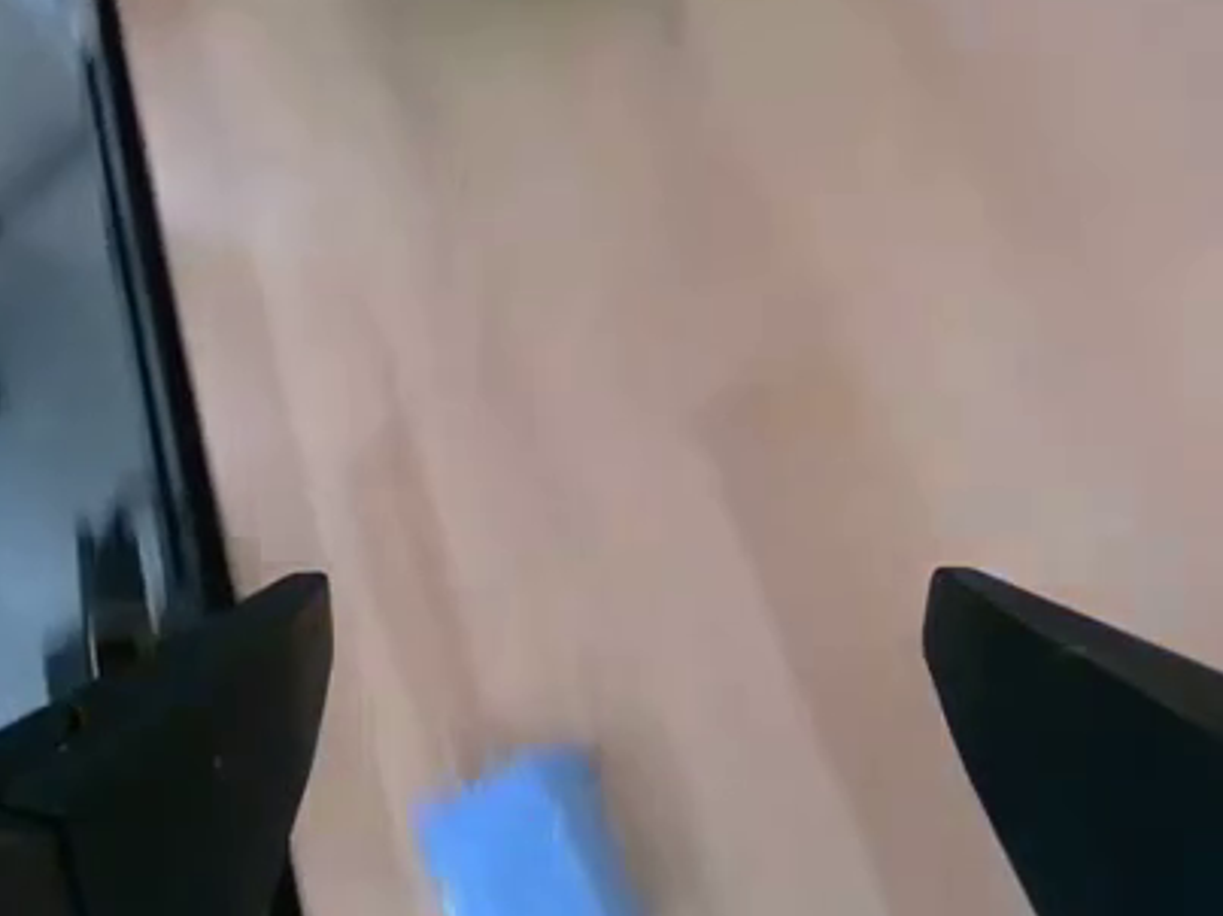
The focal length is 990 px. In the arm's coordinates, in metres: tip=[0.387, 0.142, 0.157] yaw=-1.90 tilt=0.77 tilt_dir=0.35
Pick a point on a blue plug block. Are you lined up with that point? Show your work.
Blue plug block: at (514, 841)
Going straight down, the gripper lands at: (932, 639)
Error right in the picture ≈ -0.105 m
Error up in the picture ≈ -0.054 m
Picture right, in the arm's axes = (cos(yaw), sin(yaw)) = (cos(-1.90), sin(-1.90)) = (-0.323, -0.946)
Picture up, in the arm's axes = (-sin(yaw), cos(yaw)) = (0.946, -0.323)
Move = error right · picture right + error up · picture up = -0.105 · (-0.323, -0.946) + (-0.054) · (0.946, -0.323) = (-0.017, 0.117) m
Target = tip + move = (0.387, 0.142) + (-0.017, 0.117) = (0.370, 0.259) m
Length of the move = √((-0.017)² + 0.117²) = 0.118 m
Lined up (within 0.02 m)? 0.118 ≥ 0.02, so no
